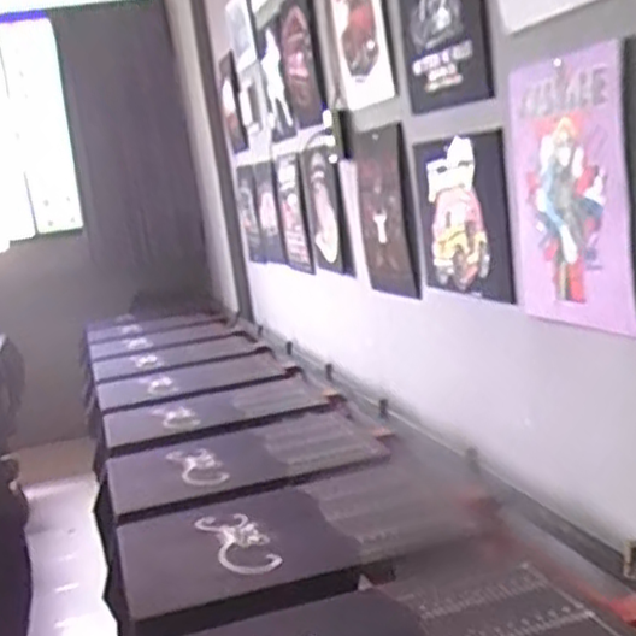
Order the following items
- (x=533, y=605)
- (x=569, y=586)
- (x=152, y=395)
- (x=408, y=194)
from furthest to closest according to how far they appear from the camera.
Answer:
(x=152, y=395) > (x=408, y=194) > (x=569, y=586) > (x=533, y=605)

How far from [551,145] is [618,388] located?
1.242ft

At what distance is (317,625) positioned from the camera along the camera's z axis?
1149 millimetres

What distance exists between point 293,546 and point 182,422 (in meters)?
0.853

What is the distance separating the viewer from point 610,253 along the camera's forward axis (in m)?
1.217

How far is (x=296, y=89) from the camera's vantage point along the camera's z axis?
88.05 inches

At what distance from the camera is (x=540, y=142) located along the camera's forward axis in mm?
1319

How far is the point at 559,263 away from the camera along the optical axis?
1329 millimetres

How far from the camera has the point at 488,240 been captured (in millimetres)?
1552

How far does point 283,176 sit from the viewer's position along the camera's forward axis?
2.589 metres

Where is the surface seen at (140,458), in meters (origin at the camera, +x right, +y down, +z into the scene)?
(-0.410, 0.324, 1.916)

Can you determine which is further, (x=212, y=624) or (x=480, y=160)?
(x=480, y=160)

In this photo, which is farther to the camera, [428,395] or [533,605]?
[428,395]

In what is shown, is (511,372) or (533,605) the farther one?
(511,372)

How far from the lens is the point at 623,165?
117.3 centimetres

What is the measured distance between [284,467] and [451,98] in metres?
0.830

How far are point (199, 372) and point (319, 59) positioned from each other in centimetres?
98.1

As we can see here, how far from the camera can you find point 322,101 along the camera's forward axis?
2200 millimetres

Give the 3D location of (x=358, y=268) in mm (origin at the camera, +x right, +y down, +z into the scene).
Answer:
(104, -128, 2192)

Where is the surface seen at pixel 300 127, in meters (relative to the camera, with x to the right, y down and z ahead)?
(-0.049, -0.522, 2.334)

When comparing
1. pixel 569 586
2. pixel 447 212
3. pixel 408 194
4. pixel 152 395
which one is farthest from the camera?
pixel 152 395

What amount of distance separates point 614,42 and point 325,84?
1.130 m

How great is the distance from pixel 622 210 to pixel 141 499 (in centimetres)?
106.0
